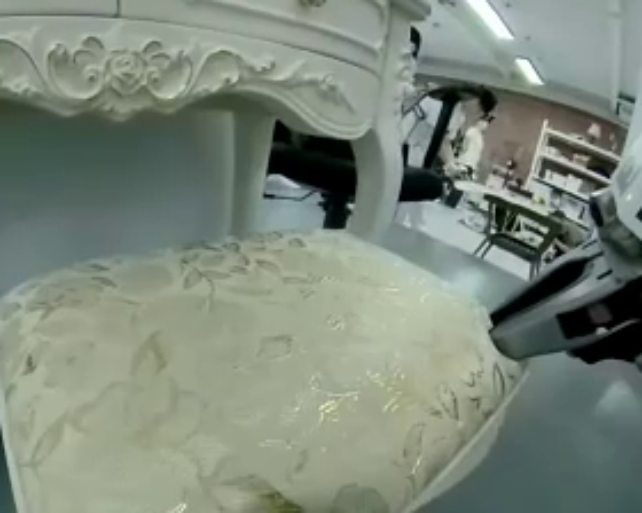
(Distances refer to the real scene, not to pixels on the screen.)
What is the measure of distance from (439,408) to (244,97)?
38.0 cm

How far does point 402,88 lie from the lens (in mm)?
614

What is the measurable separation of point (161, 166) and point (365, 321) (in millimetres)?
744

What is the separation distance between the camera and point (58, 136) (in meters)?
0.57

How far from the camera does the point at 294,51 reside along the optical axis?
412mm

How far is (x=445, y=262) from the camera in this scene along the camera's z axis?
2121mm

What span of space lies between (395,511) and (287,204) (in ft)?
4.43

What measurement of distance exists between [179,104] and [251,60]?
93mm

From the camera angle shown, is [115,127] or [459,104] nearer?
[115,127]

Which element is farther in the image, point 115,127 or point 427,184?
point 427,184

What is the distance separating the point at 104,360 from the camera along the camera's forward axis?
0.11 meters

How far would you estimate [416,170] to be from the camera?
42.95 inches

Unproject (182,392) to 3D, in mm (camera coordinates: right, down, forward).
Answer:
(-47, 47, 108)

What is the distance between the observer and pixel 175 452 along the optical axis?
9.0 centimetres

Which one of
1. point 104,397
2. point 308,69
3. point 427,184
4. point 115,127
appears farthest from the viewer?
point 427,184

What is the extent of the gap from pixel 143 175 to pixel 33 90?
0.55 metres

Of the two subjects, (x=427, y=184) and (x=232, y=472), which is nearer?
(x=232, y=472)

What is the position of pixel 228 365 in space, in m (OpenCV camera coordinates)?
(-0.034, 0.040, 0.124)

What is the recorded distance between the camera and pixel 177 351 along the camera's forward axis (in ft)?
0.40

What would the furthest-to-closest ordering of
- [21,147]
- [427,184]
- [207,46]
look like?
[427,184] > [21,147] > [207,46]

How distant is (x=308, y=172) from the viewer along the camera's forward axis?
1.01m

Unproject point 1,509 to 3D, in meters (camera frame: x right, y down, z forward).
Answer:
(-0.489, 0.375, 0.290)

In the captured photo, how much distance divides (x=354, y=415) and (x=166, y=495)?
74 mm
